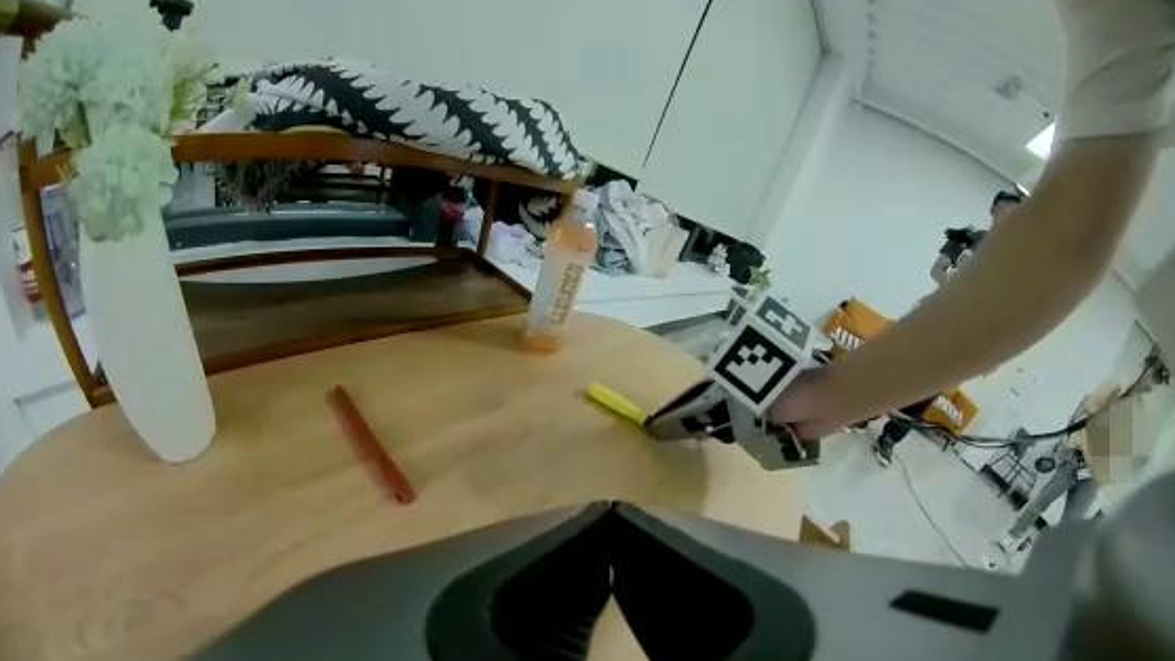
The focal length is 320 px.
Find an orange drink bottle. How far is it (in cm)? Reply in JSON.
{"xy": [560, 286], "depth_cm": 39.8}
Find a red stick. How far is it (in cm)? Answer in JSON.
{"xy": [370, 446], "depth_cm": 22.4}
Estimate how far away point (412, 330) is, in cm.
37.9
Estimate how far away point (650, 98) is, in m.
1.053
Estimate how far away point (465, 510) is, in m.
0.221
